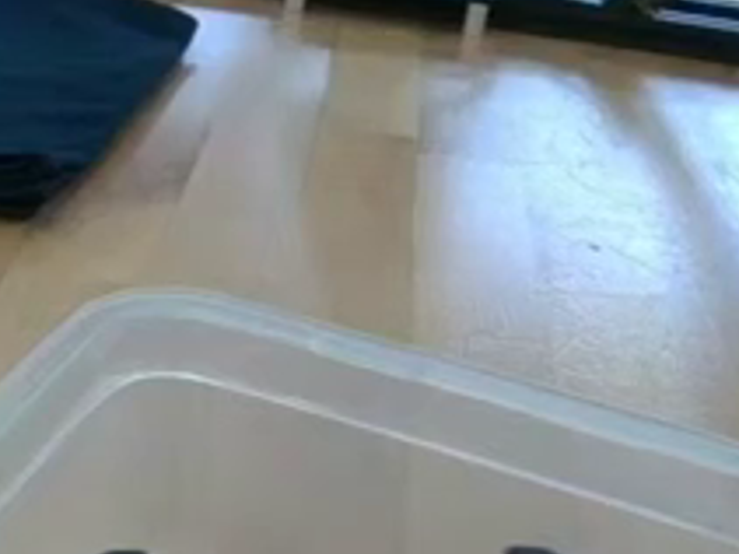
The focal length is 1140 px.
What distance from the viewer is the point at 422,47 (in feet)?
2.193

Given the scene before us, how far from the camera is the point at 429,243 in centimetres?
45.6

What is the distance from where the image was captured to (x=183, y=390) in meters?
0.257

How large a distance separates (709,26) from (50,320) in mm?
501

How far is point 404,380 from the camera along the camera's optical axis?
0.251 metres

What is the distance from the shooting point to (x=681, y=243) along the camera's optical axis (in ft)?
1.629

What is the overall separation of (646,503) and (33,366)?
0.438ft

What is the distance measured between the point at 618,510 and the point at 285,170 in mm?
276

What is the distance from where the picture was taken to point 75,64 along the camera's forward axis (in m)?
0.509

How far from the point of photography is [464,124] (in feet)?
1.891

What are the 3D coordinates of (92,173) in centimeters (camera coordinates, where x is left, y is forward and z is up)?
(11.3, 45.8, 4.2)

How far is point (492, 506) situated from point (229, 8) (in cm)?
47.4

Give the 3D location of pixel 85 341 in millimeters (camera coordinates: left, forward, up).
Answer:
(62, 242, -14)

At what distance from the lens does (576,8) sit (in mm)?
724

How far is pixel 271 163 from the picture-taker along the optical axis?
0.496 metres

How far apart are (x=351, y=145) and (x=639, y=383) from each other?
0.627ft

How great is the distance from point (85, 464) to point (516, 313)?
210mm

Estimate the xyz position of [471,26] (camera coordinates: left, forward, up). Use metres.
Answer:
(-0.056, 0.692, 0.144)
